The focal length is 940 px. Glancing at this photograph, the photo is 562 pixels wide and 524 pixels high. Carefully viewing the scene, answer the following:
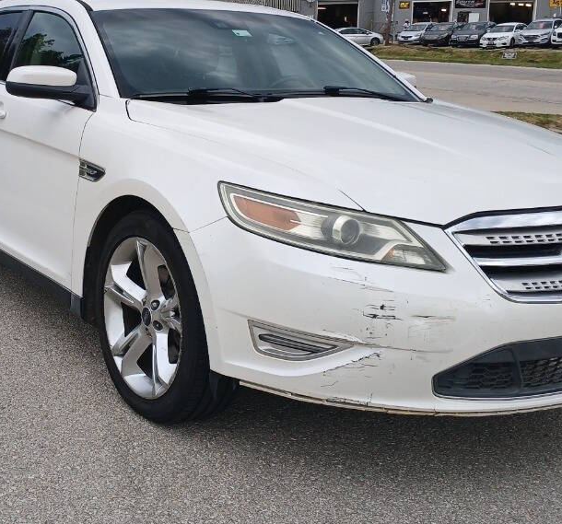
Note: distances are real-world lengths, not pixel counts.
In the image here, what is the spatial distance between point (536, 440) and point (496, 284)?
95cm

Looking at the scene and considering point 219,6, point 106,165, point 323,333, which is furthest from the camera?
point 219,6

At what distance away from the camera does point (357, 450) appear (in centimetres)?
362

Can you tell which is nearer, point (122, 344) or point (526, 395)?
point (526, 395)

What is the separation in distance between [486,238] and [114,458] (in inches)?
62.0

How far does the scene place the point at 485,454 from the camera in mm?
3629

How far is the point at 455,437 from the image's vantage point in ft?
12.3

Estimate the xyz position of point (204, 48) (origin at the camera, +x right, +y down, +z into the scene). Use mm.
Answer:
(-376, -1045, 4569)

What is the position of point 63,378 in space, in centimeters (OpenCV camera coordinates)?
(-99, 53, 429)

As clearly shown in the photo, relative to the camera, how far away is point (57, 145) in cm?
424

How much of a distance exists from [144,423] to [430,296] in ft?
4.61

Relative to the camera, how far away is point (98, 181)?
392 cm

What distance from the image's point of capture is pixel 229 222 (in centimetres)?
326

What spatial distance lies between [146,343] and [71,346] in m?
1.03

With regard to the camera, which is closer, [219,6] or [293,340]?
[293,340]

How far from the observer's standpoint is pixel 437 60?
4466 centimetres

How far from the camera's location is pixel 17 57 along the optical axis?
196 inches

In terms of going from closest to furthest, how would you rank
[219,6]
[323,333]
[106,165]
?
[323,333] → [106,165] → [219,6]

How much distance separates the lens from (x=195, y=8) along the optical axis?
4984mm

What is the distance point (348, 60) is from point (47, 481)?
9.56 ft

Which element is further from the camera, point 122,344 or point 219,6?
point 219,6

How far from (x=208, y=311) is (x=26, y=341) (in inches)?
70.2

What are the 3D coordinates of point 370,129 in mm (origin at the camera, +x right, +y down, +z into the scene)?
(368, -544, 3856)
